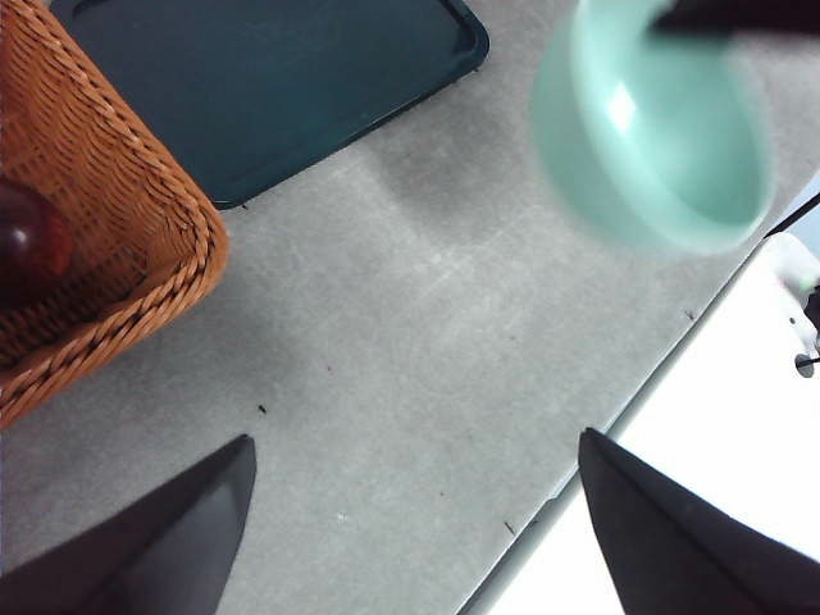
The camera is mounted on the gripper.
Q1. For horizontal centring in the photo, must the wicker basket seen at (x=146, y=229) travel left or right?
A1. Right

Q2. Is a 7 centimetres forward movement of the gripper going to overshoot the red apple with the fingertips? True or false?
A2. False

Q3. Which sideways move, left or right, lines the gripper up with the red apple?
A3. Left

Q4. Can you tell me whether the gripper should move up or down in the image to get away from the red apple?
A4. Down

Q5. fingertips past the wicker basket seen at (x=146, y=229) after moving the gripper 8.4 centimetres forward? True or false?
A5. False

